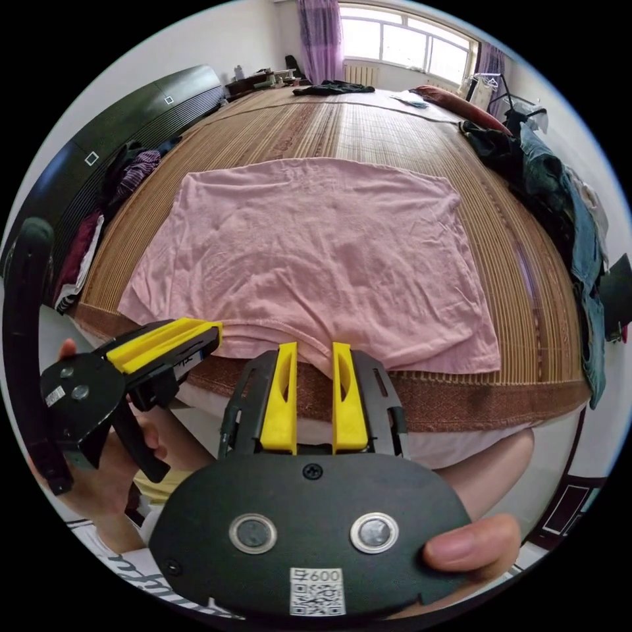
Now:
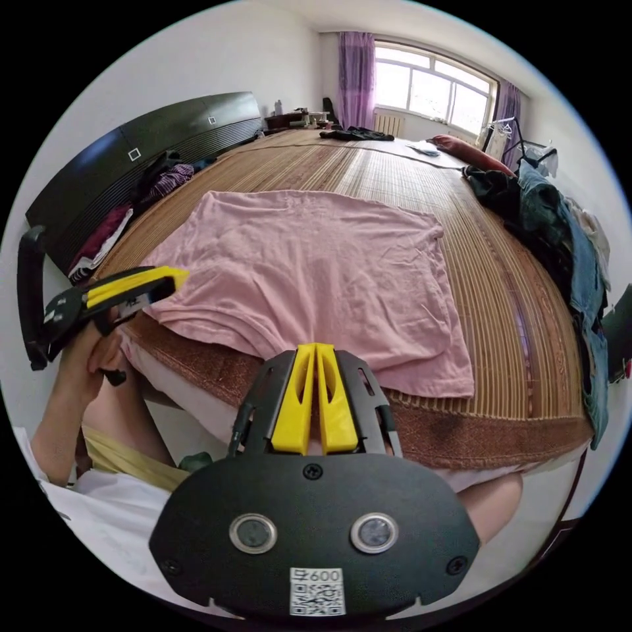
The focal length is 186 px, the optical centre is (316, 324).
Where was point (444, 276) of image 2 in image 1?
[468, 252]
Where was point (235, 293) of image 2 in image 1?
[262, 298]
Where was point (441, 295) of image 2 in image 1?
[470, 275]
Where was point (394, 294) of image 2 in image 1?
[429, 278]
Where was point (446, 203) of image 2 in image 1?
[451, 163]
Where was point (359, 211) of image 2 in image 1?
[371, 179]
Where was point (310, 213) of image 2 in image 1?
[319, 185]
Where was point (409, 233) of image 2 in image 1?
[429, 203]
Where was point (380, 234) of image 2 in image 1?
[401, 206]
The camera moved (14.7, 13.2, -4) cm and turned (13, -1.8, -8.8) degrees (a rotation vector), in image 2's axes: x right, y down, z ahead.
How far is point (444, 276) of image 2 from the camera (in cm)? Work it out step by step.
In image 1: (468, 252)
Lens distortion: too large to triangulate
Depth by eye ≈ 63.1 cm
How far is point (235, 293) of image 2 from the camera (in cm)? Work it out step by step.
In image 1: (262, 298)
Lens distortion: small
Without the rotation = (262, 298) rotated by (-13, 1.8, 8.8) degrees = (270, 333)
Disparity in y = 333 - 293 = 40 px
Pixels from centre = 333 - 324 = 9 px
Depth = (focal length × move down - pixels from centre × move ahead) / disparity = (186 × 13.2 - 9 × (-4)) / 40 = (2455.2 - (-36)) / 40 = 2491.2 / 40 = 62.3 cm
